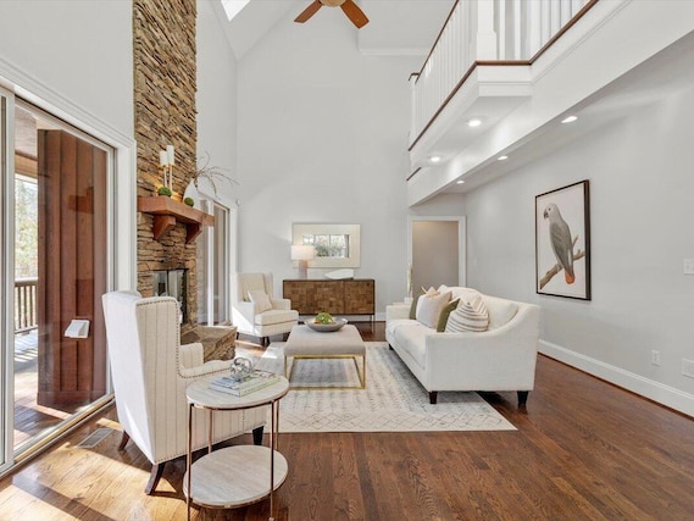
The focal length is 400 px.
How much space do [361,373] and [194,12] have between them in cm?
471

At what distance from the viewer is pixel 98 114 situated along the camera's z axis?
2.87 meters

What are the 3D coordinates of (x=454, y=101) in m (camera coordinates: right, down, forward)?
(1.01, -1.50, 3.86)

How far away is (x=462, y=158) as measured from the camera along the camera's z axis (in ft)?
16.5

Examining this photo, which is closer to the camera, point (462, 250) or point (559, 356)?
point (559, 356)

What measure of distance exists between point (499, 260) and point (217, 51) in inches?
210

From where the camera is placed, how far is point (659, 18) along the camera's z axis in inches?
87.4

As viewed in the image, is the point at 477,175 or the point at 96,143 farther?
the point at 477,175

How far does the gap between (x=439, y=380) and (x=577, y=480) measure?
3.86ft

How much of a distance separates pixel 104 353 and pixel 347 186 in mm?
5331

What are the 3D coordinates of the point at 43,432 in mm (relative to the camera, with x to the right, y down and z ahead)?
(-1940, 1098, 2498)

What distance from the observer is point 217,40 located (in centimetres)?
612

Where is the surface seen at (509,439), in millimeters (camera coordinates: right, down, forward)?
(1039, 1152, 2632)

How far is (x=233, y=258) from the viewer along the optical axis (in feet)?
23.8

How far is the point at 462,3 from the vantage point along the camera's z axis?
12.3ft

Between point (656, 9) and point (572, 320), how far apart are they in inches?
119

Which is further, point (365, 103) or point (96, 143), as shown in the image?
point (365, 103)

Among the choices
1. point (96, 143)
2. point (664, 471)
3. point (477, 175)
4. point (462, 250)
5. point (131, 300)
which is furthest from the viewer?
point (462, 250)

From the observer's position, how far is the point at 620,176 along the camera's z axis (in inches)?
147

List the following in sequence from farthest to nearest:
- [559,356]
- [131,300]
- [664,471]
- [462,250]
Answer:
[462,250] → [559,356] → [664,471] → [131,300]

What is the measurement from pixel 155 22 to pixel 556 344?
5.38m

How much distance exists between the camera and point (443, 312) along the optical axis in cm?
370

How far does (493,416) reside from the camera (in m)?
3.01
